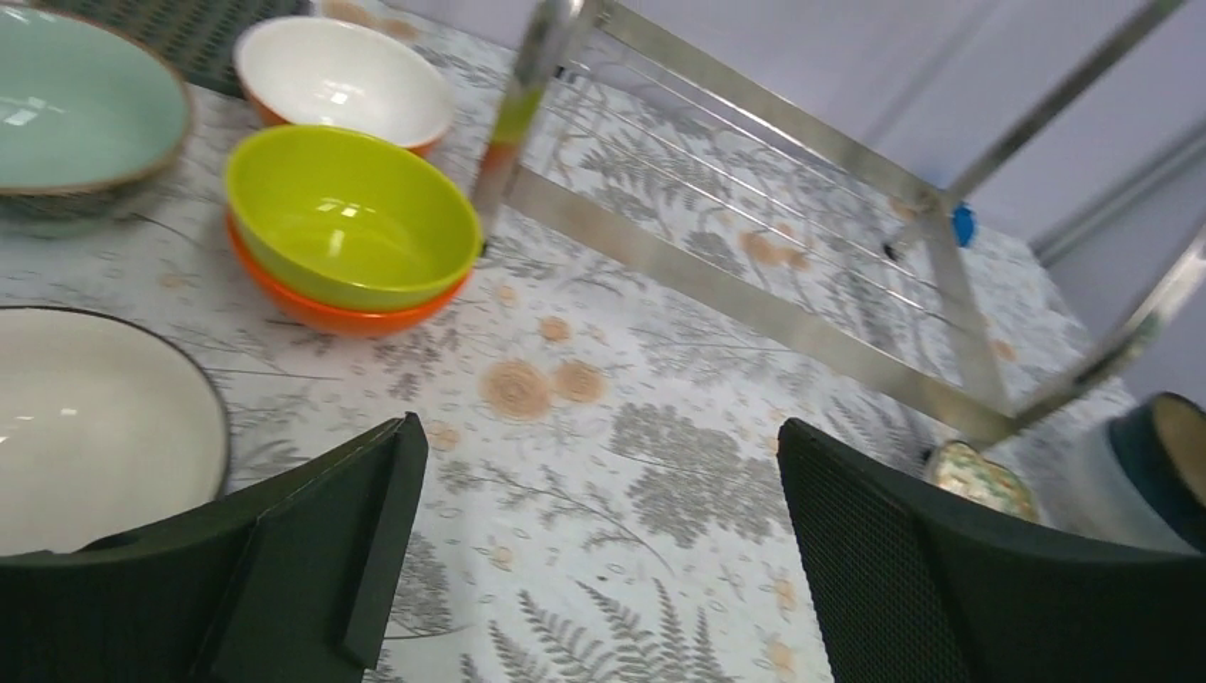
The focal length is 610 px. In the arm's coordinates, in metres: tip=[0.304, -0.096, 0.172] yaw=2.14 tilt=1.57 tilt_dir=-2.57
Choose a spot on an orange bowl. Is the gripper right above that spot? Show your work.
Orange bowl: at (337, 320)
Spot straight below the gripper: (447, 610)
Gap right in the image ~ -0.077 m
Gap up in the image ~ 0.099 m
Image right, in the arm's axes = (cos(yaw), sin(yaw)) = (cos(2.14), sin(2.14)) = (-0.539, 0.842)
Image up, in the arm's axes = (-sin(yaw), cos(yaw)) = (-0.842, -0.539)
Move = gap right * image right + gap up * image up = -0.077 * (-0.539, 0.842) + 0.099 * (-0.842, -0.539) = (-0.042, -0.118) m
New position = tip + move = (0.304, -0.096) + (-0.042, -0.118) = (0.262, -0.214) m
Length of the move = sqrt((-0.042)**2 + (-0.118)**2) = 0.125 m
Lined up (within 0.02 m)? 0.125 >= 0.02, so no
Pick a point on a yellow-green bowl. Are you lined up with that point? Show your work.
Yellow-green bowl: at (357, 228)
Spot straight below the gripper: (447, 610)
Gap right in the image ~ -0.086 m
Gap up in the image ~ 0.177 m
Image right, in the arm's axes = (cos(yaw), sin(yaw)) = (cos(2.14), sin(2.14)) = (-0.539, 0.842)
Image up, in the arm's axes = (-sin(yaw), cos(yaw)) = (-0.842, -0.539)
Move = gap right * image right + gap up * image up = -0.086 * (-0.539, 0.842) + 0.177 * (-0.842, -0.539) = (-0.103, -0.168) m
New position = tip + move = (0.304, -0.096) + (-0.103, -0.168) = (0.201, -0.264) m
Length of the move = sqrt((-0.103)**2 + (-0.168)**2) = 0.197 m
Lined up (within 0.02 m)? 0.197 >= 0.02, so no
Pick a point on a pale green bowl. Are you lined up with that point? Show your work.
Pale green bowl: at (94, 98)
Spot straight below the gripper: (447, 610)
Gap right in the image ~ -0.215 m
Gap up in the image ~ 0.198 m
Image right, in the arm's axes = (cos(yaw), sin(yaw)) = (cos(2.14), sin(2.14)) = (-0.539, 0.842)
Image up, in the arm's axes = (-sin(yaw), cos(yaw)) = (-0.842, -0.539)
Move = gap right * image right + gap up * image up = -0.215 * (-0.539, 0.842) + 0.198 * (-0.842, -0.539) = (-0.051, -0.288) m
New position = tip + move = (0.304, -0.096) + (-0.051, -0.288) = (0.253, -0.384) m
Length of the move = sqrt((-0.051)**2 + (-0.288)**2) = 0.292 m
Lined up (within 0.02 m)? 0.292 >= 0.02, so no
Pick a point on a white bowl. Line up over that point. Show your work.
White bowl: at (329, 74)
Spot straight below the gripper: (447, 610)
Gap right in the image ~ -0.132 m
Gap up in the image ~ 0.287 m
Image right, in the arm's axes = (cos(yaw), sin(yaw)) = (cos(2.14), sin(2.14)) = (-0.539, 0.842)
Image up, in the arm's axes = (-sin(yaw), cos(yaw)) = (-0.842, -0.539)
Move = gap right * image right + gap up * image up = -0.132 * (-0.539, 0.842) + 0.287 * (-0.842, -0.539) = (-0.171, -0.266) m
New position = tip + move = (0.304, -0.096) + (-0.171, -0.266) = (0.133, -0.362) m
Length of the move = sqrt((-0.171)**2 + (-0.266)**2) = 0.316 m
Lined up already (within 0.02 m)? 0.316 >= 0.02, so no
